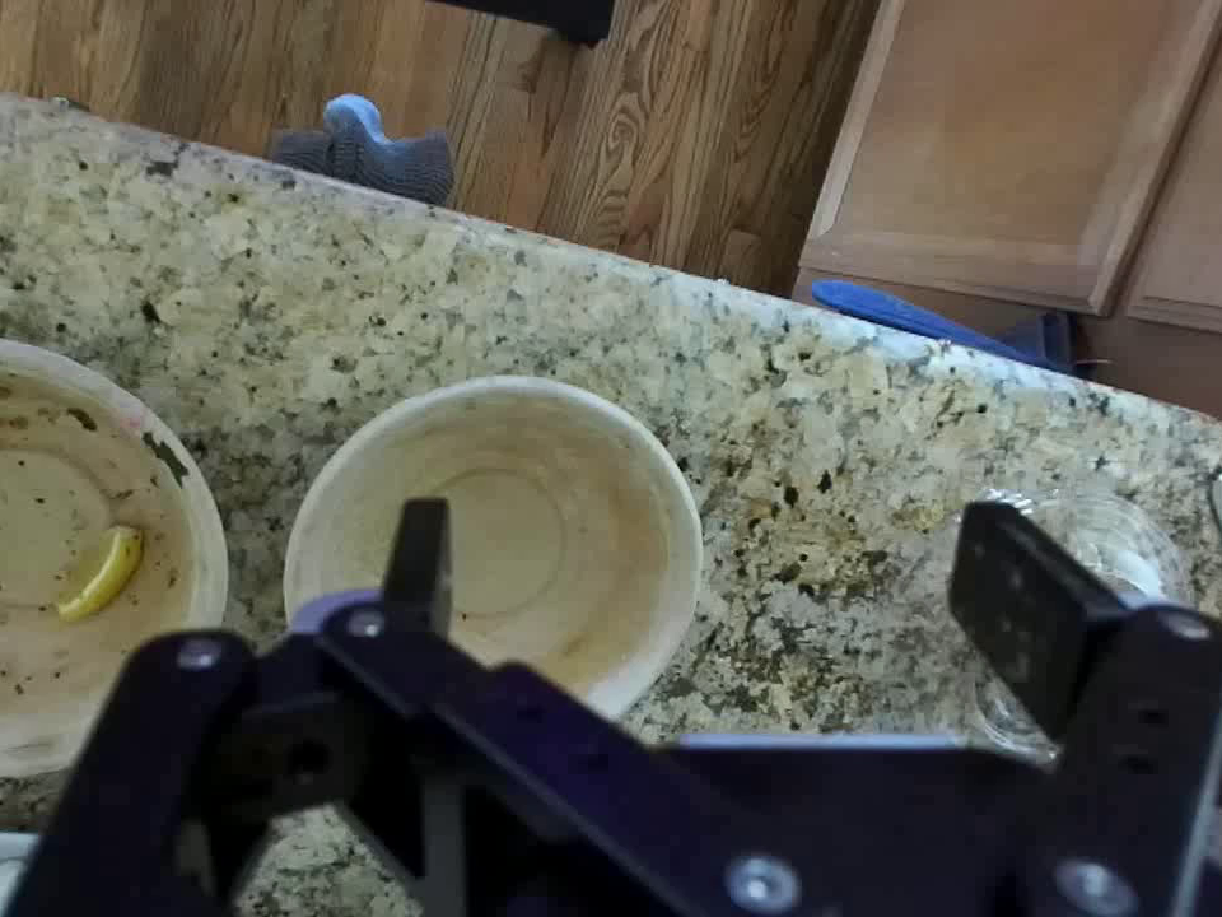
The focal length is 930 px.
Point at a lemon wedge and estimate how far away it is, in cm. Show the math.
Pixel: (105, 568)
Endpoints: (60, 617), (140, 531)
Size in pixels = sqrt((140 - 60)^2 + (617 - 531)^2) = 117 px
Real size: about 5.6 cm
Distance = focal length * real size / size in pixels = 930 * 5.6 / 117 = 44.5 cm
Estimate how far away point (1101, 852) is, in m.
0.071
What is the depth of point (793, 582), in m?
0.560
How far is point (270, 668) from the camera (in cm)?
11.5
